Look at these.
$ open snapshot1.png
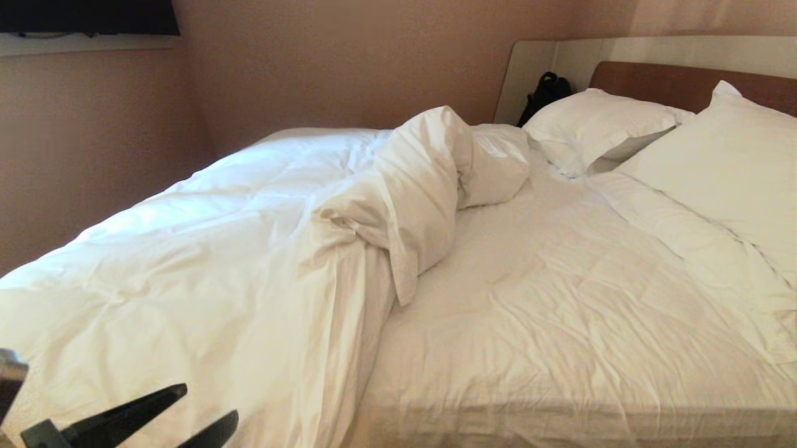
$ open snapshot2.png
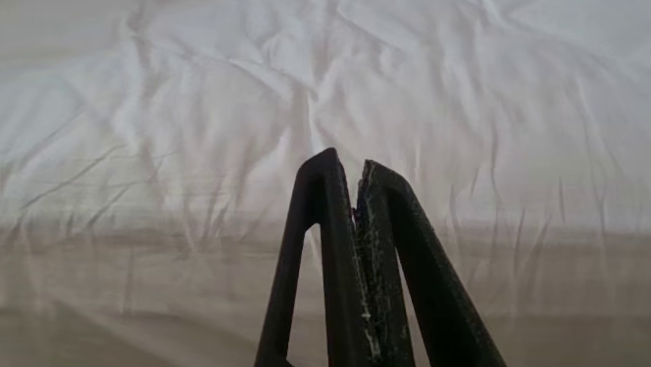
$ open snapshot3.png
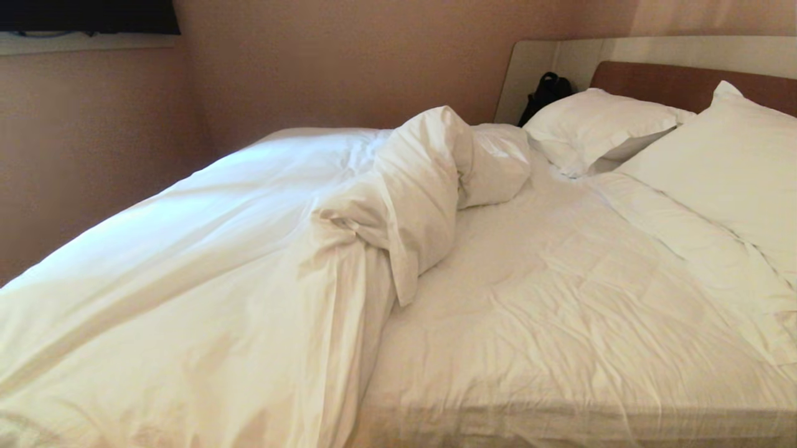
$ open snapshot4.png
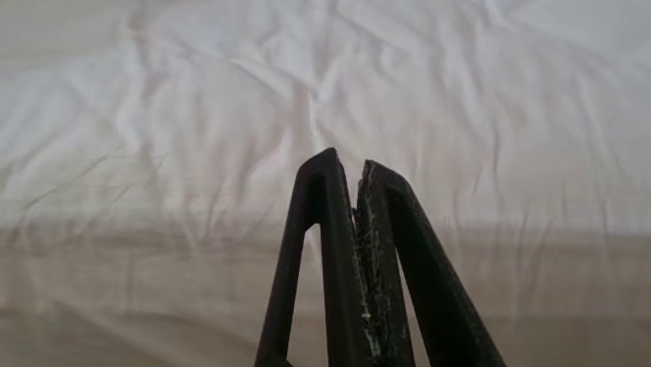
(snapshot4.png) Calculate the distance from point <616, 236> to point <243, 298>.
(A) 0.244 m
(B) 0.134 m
(A) 0.244 m
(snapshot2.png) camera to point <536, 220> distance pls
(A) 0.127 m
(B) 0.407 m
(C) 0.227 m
(B) 0.407 m
